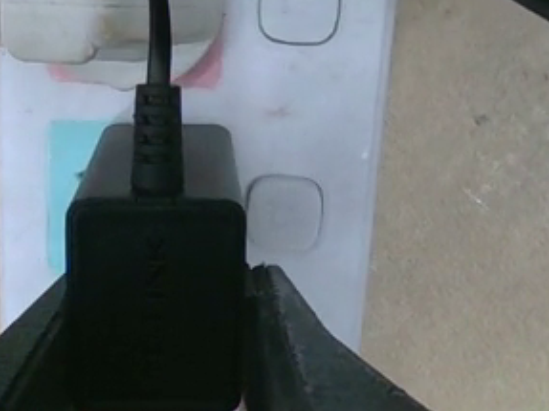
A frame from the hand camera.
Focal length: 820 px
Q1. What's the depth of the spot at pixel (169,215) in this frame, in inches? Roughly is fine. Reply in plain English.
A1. 5in.

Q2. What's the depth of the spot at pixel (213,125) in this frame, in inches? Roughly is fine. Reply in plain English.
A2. 6in.

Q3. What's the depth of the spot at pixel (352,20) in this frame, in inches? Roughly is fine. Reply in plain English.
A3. 6in.

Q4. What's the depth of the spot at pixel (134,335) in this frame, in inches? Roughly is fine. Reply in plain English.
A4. 5in.

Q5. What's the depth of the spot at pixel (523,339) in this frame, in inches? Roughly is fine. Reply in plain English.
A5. 8in.

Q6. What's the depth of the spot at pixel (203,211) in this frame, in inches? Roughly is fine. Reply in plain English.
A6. 5in.

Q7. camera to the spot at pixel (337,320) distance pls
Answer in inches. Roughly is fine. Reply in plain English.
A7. That's 7in.

